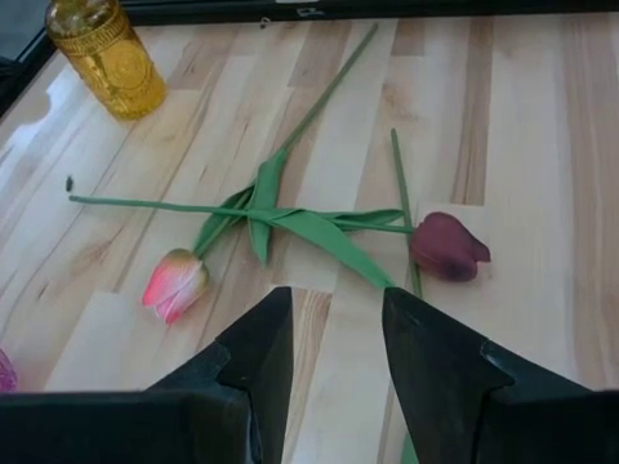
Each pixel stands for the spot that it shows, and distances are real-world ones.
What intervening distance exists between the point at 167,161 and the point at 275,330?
0.317 meters

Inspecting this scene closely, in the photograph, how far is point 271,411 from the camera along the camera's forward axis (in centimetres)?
7.5

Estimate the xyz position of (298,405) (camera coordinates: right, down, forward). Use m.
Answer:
(-0.006, 0.099, 0.238)

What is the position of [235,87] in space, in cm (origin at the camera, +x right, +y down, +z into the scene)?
(-7.1, -13.9, 40.0)

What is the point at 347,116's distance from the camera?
13.86 inches

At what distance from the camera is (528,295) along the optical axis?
248 mm

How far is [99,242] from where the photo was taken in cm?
32.8

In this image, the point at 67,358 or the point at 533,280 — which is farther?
the point at 67,358

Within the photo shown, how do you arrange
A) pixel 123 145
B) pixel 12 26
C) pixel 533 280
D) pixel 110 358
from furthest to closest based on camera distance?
pixel 12 26 > pixel 123 145 > pixel 110 358 > pixel 533 280

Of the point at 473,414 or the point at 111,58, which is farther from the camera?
the point at 111,58

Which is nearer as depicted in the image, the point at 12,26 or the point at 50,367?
the point at 50,367

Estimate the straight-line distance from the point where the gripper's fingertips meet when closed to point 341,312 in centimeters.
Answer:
15.7

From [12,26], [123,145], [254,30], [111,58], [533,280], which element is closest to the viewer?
[533,280]

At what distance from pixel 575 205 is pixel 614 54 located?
0.508 ft

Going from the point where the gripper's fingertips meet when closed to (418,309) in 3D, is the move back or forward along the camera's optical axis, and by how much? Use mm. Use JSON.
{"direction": "back", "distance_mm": 19}

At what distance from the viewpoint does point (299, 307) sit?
0.885 feet

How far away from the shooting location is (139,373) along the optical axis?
26.5cm

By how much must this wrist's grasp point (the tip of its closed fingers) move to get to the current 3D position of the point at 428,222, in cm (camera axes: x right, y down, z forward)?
(6.4, -2.6, 14.3)

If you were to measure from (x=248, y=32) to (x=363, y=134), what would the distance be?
0.663 ft

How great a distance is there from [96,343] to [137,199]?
123 mm

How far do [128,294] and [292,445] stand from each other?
0.158 meters

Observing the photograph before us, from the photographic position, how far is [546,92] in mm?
328

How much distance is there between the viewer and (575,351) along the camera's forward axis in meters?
0.228

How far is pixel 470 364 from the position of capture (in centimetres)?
6.6

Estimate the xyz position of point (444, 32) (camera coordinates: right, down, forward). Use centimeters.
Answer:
(12.4, -18.3, 38.6)

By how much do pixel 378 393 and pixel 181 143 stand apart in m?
0.267

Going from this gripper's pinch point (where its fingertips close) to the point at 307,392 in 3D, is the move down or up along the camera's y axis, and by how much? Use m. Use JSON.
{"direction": "down", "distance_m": 0.073}
